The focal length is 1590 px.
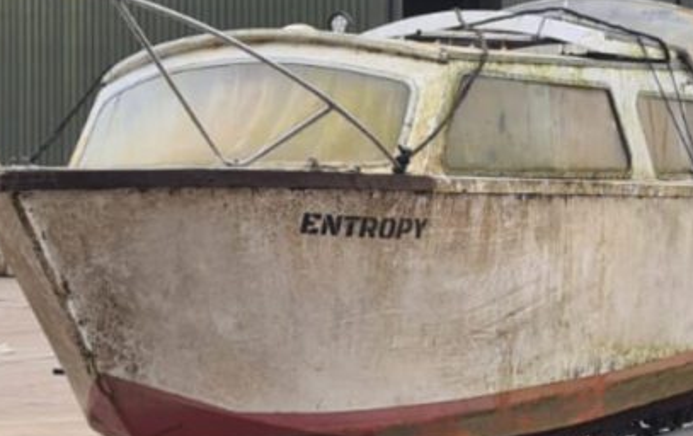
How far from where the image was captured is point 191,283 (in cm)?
583

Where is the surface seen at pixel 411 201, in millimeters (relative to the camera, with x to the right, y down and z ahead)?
(249, -62, 6145)

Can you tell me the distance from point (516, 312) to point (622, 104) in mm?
1716

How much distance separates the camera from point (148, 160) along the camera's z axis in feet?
22.9

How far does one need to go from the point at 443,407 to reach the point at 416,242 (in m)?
0.75

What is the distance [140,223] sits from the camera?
572 cm

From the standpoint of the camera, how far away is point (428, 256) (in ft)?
20.6

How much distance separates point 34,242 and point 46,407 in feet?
28.3

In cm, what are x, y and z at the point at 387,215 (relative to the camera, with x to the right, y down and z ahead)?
(16, -1, 607)

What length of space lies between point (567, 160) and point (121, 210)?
256cm

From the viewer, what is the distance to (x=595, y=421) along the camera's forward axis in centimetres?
798

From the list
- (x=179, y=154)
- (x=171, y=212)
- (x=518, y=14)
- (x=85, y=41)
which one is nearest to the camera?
(x=171, y=212)

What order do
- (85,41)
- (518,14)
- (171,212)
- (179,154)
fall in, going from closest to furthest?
(171,212), (179,154), (518,14), (85,41)

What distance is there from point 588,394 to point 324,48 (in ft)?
6.62

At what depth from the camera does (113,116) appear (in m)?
7.58

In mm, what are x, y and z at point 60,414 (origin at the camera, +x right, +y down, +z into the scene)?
(-2461, 1692, 13704)

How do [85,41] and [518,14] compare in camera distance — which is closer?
[518,14]

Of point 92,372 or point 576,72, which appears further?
point 576,72

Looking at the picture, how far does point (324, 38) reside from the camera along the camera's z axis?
7.00 metres

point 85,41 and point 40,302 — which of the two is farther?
point 85,41

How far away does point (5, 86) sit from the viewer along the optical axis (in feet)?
100

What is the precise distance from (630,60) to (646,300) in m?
1.39

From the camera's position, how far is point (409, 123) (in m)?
6.64
